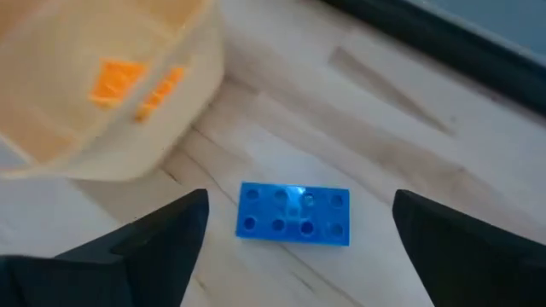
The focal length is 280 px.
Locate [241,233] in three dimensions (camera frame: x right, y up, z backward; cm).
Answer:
(-2.0, -4.4, -15.5)

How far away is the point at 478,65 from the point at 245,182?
17.8 centimetres

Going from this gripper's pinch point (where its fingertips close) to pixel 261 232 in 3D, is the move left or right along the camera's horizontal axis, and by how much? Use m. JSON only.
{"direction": "left", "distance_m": 0.019}

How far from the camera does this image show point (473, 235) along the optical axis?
0.068m

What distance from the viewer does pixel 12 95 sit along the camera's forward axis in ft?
0.693

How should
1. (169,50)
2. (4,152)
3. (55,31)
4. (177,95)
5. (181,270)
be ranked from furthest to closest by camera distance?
(55,31), (4,152), (177,95), (169,50), (181,270)

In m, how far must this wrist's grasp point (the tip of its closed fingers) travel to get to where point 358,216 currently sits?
0.075

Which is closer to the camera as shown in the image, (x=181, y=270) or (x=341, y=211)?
(x=181, y=270)

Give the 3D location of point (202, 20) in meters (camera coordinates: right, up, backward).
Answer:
(-0.035, 0.064, -0.130)

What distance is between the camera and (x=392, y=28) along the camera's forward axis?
0.679 ft

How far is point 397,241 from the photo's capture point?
164 millimetres

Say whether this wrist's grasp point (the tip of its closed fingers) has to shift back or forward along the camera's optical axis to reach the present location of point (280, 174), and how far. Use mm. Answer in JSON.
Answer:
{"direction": "forward", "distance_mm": 72}

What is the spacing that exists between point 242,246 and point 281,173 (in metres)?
0.052

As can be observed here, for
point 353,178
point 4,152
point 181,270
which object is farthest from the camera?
point 4,152

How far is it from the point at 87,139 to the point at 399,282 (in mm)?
173

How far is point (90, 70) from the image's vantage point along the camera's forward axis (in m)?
0.216

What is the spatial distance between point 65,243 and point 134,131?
0.103 metres

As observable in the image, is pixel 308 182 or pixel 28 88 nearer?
pixel 308 182

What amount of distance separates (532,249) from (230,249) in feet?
0.465

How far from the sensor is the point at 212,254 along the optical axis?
0.168 metres

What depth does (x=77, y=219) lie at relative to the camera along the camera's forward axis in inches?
7.10

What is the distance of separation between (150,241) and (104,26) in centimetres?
23.6

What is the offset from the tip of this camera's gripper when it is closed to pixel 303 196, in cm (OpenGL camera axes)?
(0.5, -0.5, -4.9)

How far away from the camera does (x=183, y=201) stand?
90 mm

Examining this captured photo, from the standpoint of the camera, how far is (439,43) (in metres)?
0.196

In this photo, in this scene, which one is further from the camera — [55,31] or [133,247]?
[55,31]

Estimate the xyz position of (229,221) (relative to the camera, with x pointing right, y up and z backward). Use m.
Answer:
(-0.030, -0.042, -0.174)
